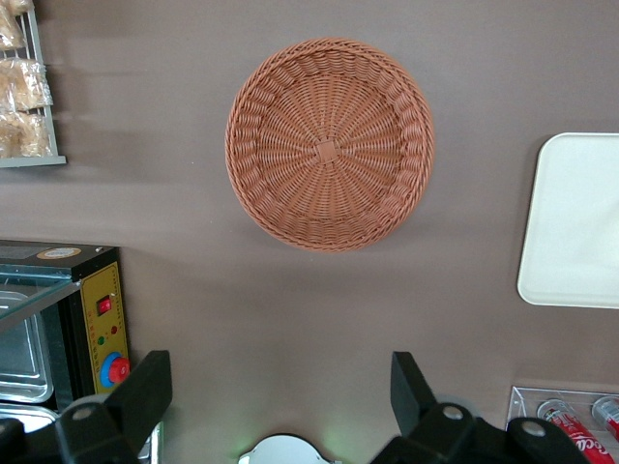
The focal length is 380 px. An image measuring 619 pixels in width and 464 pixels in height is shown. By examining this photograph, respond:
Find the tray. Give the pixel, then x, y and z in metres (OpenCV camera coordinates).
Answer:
(575,222), at (0.400, -0.022, 0.565)

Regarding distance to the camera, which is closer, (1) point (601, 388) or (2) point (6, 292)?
(2) point (6, 292)

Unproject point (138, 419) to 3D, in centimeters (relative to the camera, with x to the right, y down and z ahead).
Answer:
(-5.6, 5.9, 12.1)

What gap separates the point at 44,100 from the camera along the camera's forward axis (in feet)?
1.827

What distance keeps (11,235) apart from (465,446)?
2.694ft

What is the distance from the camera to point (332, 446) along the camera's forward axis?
28.18 inches

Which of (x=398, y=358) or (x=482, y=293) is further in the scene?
(x=482, y=293)

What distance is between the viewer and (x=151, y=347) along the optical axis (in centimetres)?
70.1

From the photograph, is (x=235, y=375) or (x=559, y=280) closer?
(x=559, y=280)

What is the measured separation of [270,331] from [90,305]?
0.952 ft

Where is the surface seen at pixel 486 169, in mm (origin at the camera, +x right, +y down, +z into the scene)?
(262, -101, 560)

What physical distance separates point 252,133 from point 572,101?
0.458 m

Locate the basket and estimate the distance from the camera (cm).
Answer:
[328,143], 56.4 cm

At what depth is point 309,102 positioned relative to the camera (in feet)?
1.810

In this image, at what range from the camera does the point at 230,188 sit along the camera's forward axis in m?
0.609

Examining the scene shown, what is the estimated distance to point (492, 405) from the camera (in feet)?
2.159

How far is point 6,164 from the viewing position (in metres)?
0.552

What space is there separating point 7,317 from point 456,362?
64.7cm

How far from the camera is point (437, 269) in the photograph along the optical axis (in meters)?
0.607
